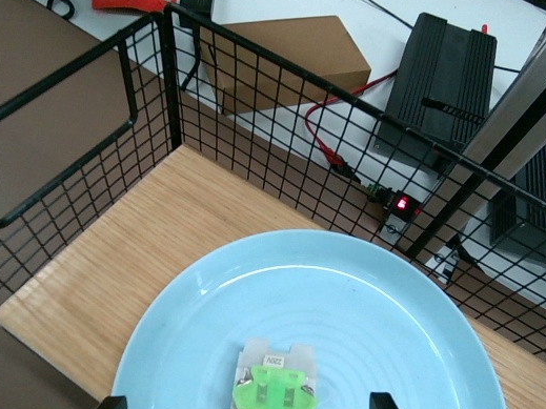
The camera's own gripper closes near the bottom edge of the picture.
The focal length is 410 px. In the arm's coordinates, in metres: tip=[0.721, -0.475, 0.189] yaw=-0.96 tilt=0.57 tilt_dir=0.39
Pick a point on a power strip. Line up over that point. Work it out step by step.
Power strip: at (271, 405)
Going straight down, the gripper lands at: (249, 405)
Error right in the picture ~ 0.009 m
Error up in the picture ~ 0.000 m
Picture right, in the arm's axes = (cos(yaw), sin(yaw)) = (cos(-0.96), sin(-0.96)) = (0.574, -0.819)
Picture up, in the arm's axes = (-sin(yaw), cos(yaw)) = (0.819, 0.574)
Move = error right * picture right + error up * picture up = 0.009 * (0.574, -0.819) + 0.000 * (0.819, 0.574) = (0.005, -0.007) m
New position = tip + move = (0.721, -0.475) + (0.005, -0.007) = (0.726, -0.482) m
Length of the move = sqrt(0.005**2 + (-0.007)**2) = 0.009 m
Lined up before moving (within 0.02 m)? 0.009 < 0.02, so yes
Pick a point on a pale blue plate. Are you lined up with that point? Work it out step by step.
Pale blue plate: at (358, 308)
Going straight down, the gripper lands at: (249, 405)
Error right in the picture ~ 0.061 m
Error up in the picture ~ 0.055 m
Picture right, in the arm's axes = (cos(yaw), sin(yaw)) = (cos(-0.96), sin(-0.96)) = (0.574, -0.819)
Picture up, in the arm's axes = (-sin(yaw), cos(yaw)) = (0.819, 0.574)
Move = error right * picture right + error up * picture up = 0.061 * (0.574, -0.819) + 0.055 * (0.819, 0.574) = (0.080, -0.018) m
New position = tip + move = (0.721, -0.475) + (0.080, -0.018) = (0.801, -0.493) m
Length of the move = sqrt(0.080**2 + (-0.018)**2) = 0.082 m
Lined up (within 0.02 m)? 0.082 >= 0.02, so no
